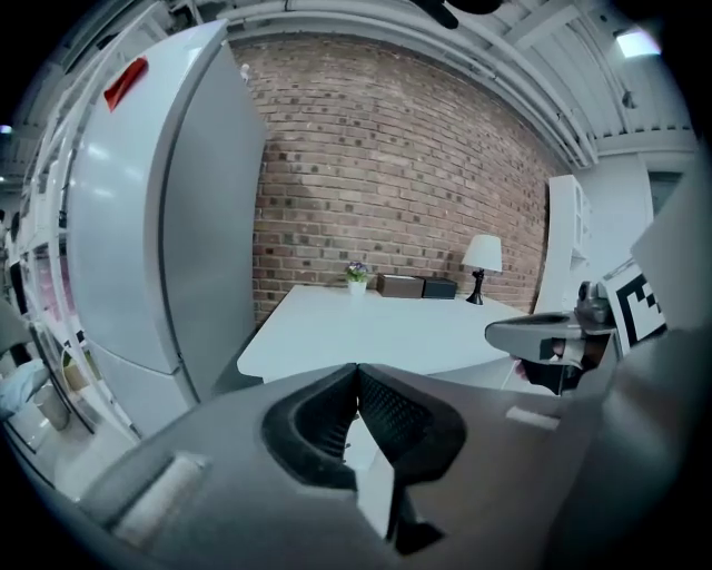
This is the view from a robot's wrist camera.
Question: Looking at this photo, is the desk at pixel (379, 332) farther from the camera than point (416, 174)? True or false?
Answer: false

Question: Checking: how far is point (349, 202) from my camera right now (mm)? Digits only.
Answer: 776

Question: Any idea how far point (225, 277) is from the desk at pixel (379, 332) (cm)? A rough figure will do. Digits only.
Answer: 52

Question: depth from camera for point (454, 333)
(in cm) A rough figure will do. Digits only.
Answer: 46

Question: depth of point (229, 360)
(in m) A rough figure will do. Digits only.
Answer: 0.49

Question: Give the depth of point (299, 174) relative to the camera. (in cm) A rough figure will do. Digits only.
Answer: 71

